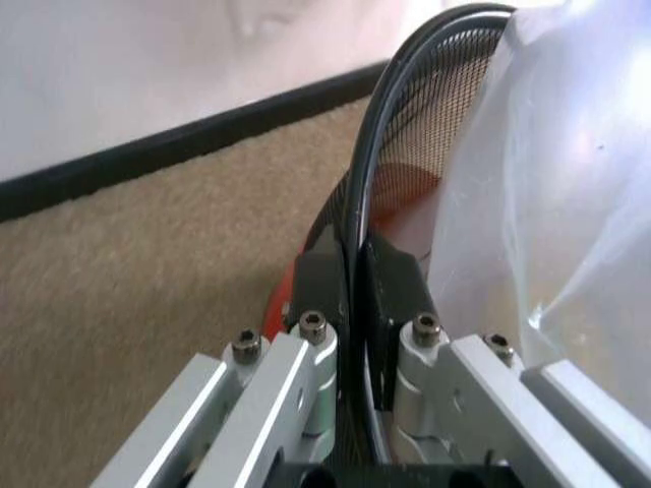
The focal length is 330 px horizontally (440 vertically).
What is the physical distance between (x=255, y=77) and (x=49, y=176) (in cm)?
24.8

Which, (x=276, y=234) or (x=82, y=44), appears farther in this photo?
(x=276, y=234)

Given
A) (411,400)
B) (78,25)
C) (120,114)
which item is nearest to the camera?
(411,400)

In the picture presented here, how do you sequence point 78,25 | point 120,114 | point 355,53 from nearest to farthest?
point 78,25, point 120,114, point 355,53

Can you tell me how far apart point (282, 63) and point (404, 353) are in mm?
370

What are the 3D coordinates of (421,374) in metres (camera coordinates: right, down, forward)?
(0.025, 0.025, 0.086)

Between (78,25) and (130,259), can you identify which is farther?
(130,259)

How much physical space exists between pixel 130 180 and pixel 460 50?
411mm

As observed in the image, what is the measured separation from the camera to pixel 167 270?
1.348 feet

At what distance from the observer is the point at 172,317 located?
0.400 metres

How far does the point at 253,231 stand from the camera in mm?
443

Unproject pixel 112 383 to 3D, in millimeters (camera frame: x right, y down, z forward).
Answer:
(-241, 117, 372)

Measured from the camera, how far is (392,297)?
9.8cm

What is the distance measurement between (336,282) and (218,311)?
34.0 centimetres

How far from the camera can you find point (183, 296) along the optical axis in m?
0.408

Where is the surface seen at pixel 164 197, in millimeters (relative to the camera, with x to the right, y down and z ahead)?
(-209, -48, 430)

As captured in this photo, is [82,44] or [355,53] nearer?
[82,44]

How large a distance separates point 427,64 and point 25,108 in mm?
355

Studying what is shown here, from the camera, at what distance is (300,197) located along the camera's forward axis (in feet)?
1.536

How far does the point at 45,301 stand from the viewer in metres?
0.378

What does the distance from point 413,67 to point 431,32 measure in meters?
0.017

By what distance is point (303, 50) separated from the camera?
39.6 centimetres

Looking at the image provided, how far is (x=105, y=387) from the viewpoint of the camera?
369 millimetres
